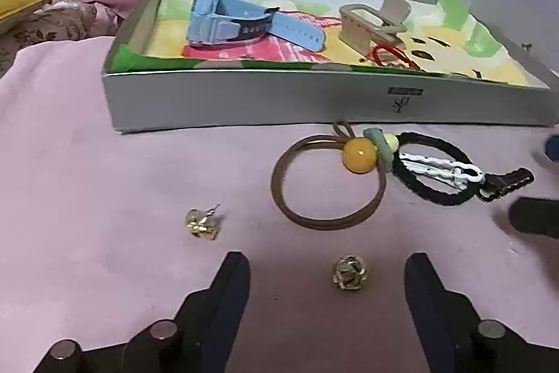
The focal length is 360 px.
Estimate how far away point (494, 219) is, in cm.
17.8
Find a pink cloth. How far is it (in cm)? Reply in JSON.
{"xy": [71, 173], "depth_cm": 14.6}
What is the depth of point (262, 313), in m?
0.121
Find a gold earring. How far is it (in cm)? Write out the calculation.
Pixel: (349, 273)
Opposite edges: (331, 273), (367, 273)
Apparent size = 367 − 331 = 36 px
True size ≈ 1.4 cm
Depth = focal length × true size ÷ apparent size = 360 × 1.4 ÷ 36 = 14.0 cm
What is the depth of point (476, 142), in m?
0.226
